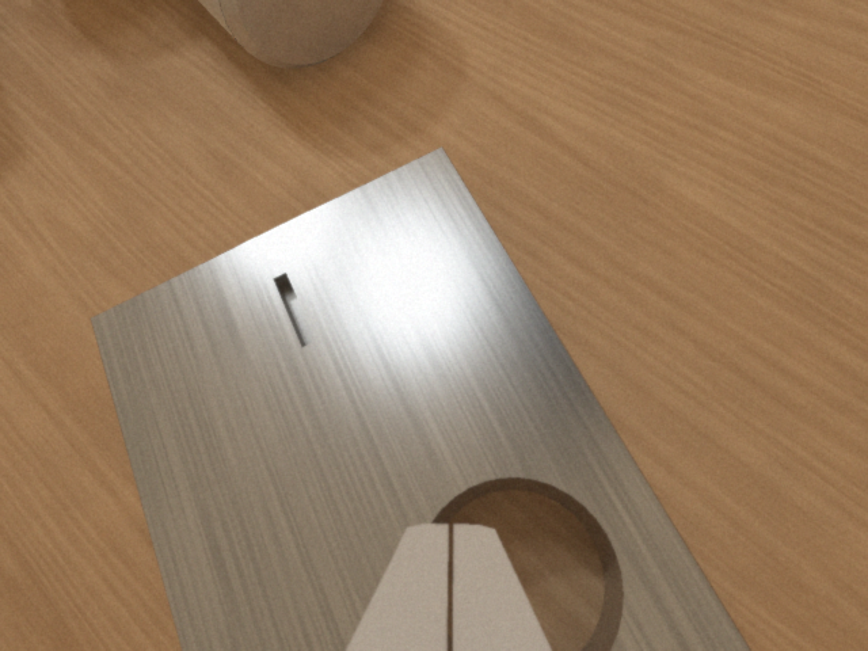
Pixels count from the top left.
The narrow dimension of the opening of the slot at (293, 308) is 0.2 inches.
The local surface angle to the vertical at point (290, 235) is 90 deg.
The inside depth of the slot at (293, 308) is 0.3 inches.
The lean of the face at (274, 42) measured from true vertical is 0 deg.
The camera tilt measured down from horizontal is 68 deg.
